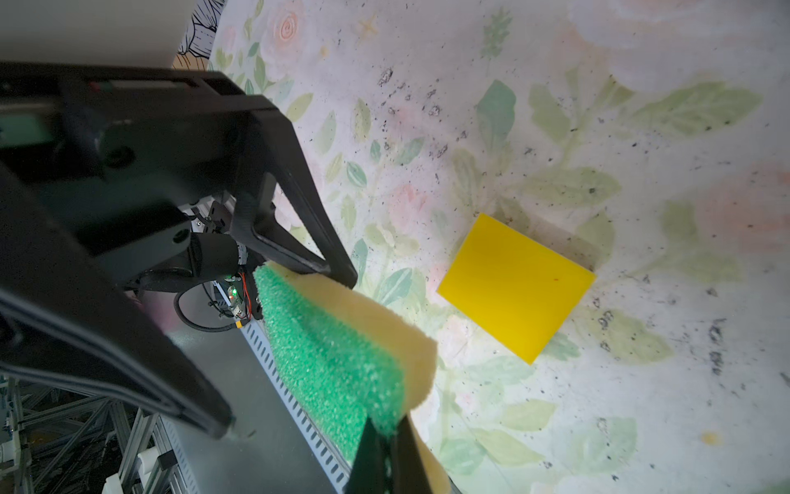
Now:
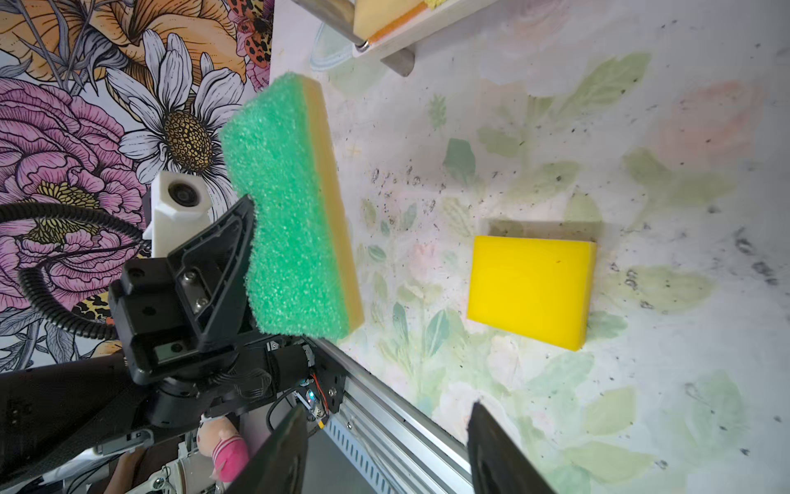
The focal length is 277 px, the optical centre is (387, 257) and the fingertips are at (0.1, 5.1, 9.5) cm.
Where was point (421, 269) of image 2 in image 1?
[402, 217]
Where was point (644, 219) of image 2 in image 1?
[649, 271]
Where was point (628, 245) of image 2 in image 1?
[620, 288]
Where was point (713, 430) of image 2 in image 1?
[601, 456]
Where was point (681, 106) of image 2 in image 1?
[751, 177]
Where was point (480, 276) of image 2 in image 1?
[466, 256]
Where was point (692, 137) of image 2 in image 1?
[739, 215]
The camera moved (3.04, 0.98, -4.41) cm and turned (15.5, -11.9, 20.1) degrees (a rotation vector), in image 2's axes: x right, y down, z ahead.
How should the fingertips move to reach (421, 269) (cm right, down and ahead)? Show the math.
In image 1: (402, 217)
Lens distortion: small
Without the rotation = (402, 217) rotated by (-15.5, 11.9, -20.1) degrees = (458, 278)
Shift in x = 458 - 421 = 37 px
Pixels from centre = 458 - 387 = 71 px
Depth = (focal length * move right - pixels from centre * move ahead) / shift = (277 * 3.04 - 71 * (-4.41)) / 37 = (842.08 - (-313.11)) / 37 = 1155.19 / 37 = 31.2 cm
Right of the camera = (x - centre x) * depth / focal length = (421 - 387) * 31.2 / 277 = 3.8 cm
Down from the camera = (y - centre y) * depth / focal length = (269 - 257) * 31.2 / 277 = 1.4 cm
Offset = (right, down, depth) - fingertips = (3.8, 1.4, 31.2) - (0.1, 5.1, 9.5) = (3.7, -3.7, 21.7) cm
Is that point where the fingertips would close? no
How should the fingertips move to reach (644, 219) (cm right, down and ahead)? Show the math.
In image 1: (649, 271)
Lens distortion: small
Without the rotation = (649, 271) rotated by (-15.5, 11.9, -20.1) degrees = (787, 230)
Shift in x = 787 - 644 = 143 px
Pixels from centre = 787 - 387 = 400 px
Depth = (focal length * move right - pixels from centre * move ahead) / shift = (277 * 3.04 - 400 * (-4.41)) / 143 = (842.08 - (-1764)) / 143 = 2606.08 / 143 = 18.2 cm
Right of the camera = (x - centre x) * depth / focal length = (644 - 387) * 18.2 / 277 = 16.9 cm
Down from the camera = (y - centre y) * depth / focal length = (219 - 257) * 18.2 / 277 = -2.5 cm
Offset = (right, down, depth) - fingertips = (16.9, -2.5, 18.2) - (0.1, 5.1, 9.5) = (16.8, -7.6, 8.7) cm
Is that point where the fingertips would close? no
